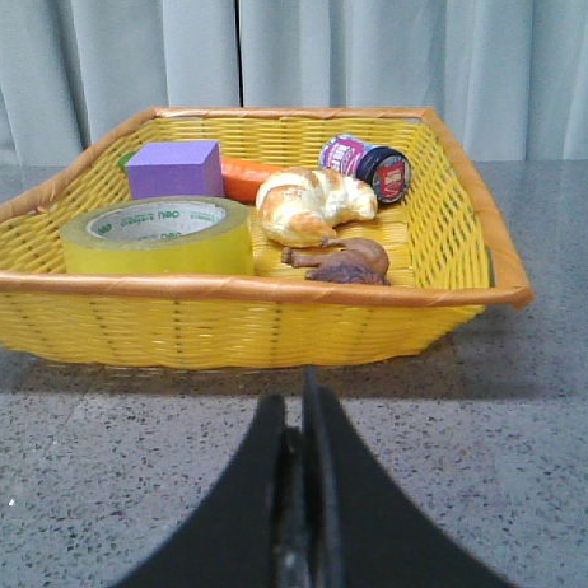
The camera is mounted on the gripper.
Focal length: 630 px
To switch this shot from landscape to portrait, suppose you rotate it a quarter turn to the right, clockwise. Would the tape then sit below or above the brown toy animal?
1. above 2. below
1. above
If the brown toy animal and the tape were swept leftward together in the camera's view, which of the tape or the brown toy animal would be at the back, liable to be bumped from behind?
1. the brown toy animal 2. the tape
1. the brown toy animal
